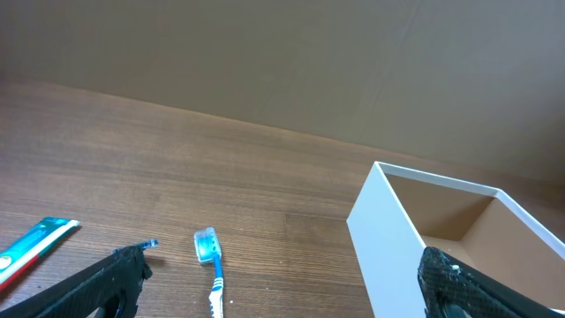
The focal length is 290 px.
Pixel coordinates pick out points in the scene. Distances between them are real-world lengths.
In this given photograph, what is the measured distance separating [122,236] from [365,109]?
20.11 inches

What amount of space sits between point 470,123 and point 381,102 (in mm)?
227

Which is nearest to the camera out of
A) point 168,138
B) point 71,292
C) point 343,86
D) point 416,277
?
point 71,292

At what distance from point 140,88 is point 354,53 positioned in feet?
1.390

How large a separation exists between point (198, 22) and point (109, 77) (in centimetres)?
20.6

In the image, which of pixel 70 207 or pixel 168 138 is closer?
pixel 70 207

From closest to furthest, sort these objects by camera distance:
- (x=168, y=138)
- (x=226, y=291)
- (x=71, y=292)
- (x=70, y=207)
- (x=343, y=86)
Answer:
(x=71, y=292) < (x=226, y=291) < (x=70, y=207) < (x=168, y=138) < (x=343, y=86)

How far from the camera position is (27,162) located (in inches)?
13.65

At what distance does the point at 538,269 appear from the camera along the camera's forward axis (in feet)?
1.029

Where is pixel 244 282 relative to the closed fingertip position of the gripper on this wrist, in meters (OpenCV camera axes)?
(-0.037, 0.087, 0.187)

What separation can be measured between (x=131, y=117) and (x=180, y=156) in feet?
0.489

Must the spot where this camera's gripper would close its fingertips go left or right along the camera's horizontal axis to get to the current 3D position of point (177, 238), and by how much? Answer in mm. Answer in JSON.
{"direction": "left", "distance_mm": 112}

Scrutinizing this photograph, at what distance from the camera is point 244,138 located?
0.547 m

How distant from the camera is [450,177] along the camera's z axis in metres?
0.637

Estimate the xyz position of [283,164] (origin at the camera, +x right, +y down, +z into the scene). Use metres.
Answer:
(0.002, 0.008, 0.498)

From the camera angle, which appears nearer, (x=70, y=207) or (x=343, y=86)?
(x=70, y=207)

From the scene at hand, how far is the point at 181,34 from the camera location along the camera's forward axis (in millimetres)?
515

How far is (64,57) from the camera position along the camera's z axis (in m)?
0.521

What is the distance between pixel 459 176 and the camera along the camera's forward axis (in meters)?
0.655

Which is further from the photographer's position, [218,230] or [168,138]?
[168,138]

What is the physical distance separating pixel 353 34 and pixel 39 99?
0.563m

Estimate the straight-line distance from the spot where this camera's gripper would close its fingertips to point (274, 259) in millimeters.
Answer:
233

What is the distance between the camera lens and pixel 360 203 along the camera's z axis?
1.211 feet

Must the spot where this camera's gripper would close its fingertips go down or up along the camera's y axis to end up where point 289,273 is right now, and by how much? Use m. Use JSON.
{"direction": "down", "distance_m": 0.087}

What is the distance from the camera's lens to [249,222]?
0.356m

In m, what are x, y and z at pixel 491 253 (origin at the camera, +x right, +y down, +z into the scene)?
(0.274, 0.123, 0.372)

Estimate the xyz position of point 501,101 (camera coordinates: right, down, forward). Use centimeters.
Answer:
(48.7, -13.1, 63.0)
